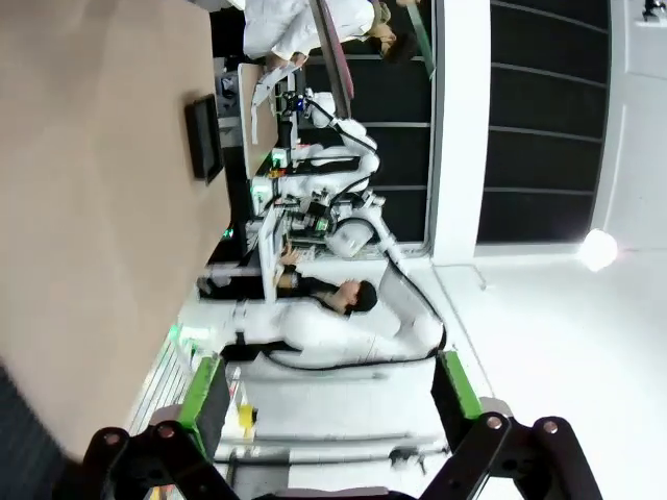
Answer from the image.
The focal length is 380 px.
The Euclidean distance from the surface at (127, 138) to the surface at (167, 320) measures 31 centimetres.
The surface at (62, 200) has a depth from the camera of 32 centimetres.
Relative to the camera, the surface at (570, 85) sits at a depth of 427 centimetres.
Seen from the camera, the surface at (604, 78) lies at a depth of 415 centimetres.
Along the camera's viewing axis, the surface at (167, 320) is 59 centimetres out.
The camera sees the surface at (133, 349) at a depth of 47 centimetres.
